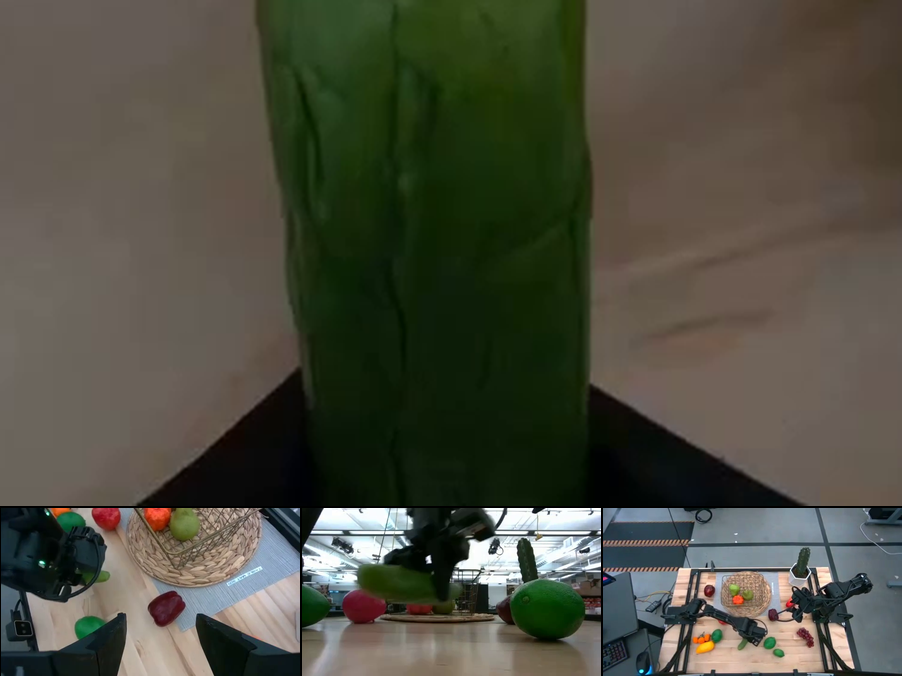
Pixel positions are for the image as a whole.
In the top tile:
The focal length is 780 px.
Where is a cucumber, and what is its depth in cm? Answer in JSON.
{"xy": [427, 245], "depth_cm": 7.0}
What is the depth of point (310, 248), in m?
0.074
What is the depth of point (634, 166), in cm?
14.6
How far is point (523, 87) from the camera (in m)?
0.067
